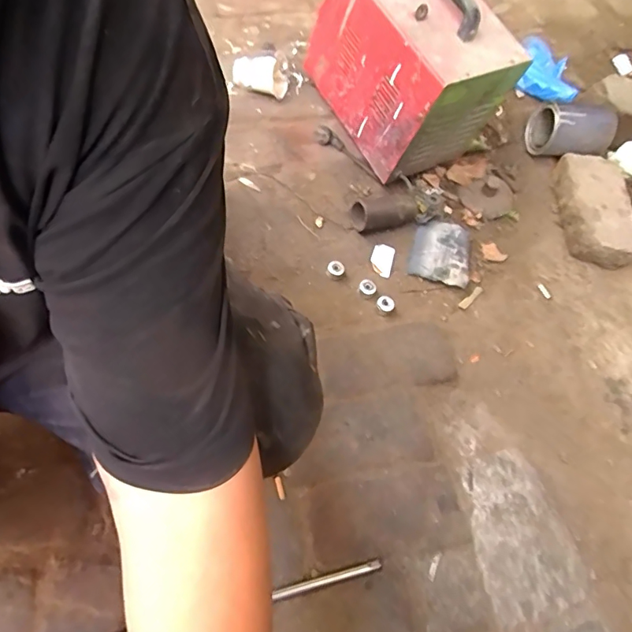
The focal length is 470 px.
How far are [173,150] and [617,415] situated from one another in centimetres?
89.4

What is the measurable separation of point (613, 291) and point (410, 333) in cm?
42.2

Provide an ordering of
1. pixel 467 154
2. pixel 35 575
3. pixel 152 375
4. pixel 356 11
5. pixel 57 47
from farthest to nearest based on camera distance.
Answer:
1. pixel 467 154
2. pixel 356 11
3. pixel 35 575
4. pixel 152 375
5. pixel 57 47

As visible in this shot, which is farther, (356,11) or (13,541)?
(356,11)

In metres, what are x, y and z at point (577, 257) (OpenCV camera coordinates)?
(0.505, -0.113, 0.969)

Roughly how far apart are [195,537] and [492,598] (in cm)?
59.4

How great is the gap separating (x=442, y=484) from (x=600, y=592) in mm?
273

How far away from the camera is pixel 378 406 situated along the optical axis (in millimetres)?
777

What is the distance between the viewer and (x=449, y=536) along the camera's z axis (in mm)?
711

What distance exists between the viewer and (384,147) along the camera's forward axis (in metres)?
0.929

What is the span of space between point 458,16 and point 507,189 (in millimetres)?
371

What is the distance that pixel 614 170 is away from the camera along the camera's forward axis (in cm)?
99.2

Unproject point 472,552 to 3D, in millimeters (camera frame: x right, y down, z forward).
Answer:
(225, 346, 705)

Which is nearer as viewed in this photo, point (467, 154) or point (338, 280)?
point (338, 280)

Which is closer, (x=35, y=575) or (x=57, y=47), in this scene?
(x=57, y=47)

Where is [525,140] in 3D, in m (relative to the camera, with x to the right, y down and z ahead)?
(0.468, -0.395, 1.117)

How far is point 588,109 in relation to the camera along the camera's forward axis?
99.0cm

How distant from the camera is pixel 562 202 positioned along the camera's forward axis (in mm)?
1008

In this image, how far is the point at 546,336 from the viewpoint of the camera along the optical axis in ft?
2.968

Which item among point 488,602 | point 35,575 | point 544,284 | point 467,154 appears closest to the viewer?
point 35,575

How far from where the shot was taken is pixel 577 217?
3.163ft

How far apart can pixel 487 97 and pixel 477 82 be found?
0.072 meters

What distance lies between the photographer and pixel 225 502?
0.874 feet
